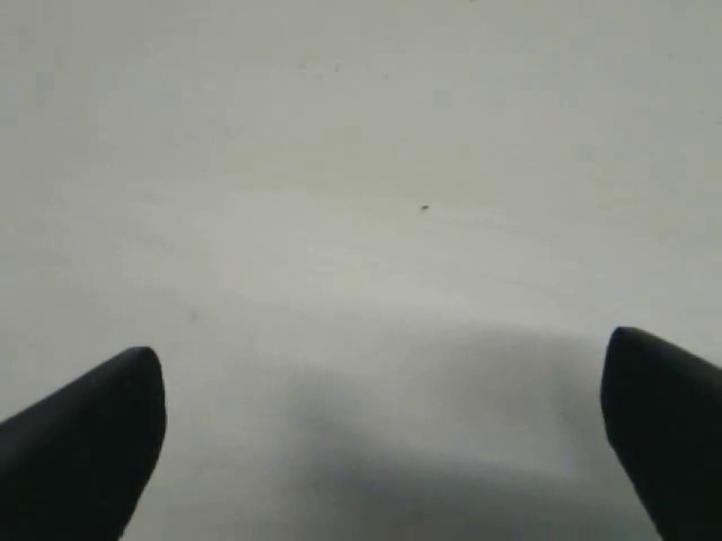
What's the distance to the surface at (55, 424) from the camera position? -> ~8.2 cm
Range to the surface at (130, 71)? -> ~21.9 cm
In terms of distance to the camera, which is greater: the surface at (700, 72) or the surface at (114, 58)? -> The surface at (114, 58)
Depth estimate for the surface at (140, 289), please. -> ~19.4 cm
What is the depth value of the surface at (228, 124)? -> ~20.3 cm
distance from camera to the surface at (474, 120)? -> ~18.2 cm
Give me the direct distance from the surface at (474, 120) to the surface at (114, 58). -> ~14.5 cm
